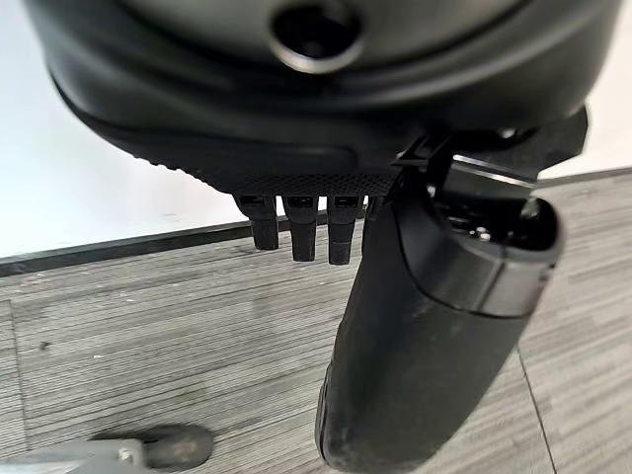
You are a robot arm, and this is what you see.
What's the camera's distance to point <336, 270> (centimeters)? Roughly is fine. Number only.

61

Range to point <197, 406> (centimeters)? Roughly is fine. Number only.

50

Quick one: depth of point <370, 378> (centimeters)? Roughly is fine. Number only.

8

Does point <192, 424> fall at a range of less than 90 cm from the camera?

Yes.

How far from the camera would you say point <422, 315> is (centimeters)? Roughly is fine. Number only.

6

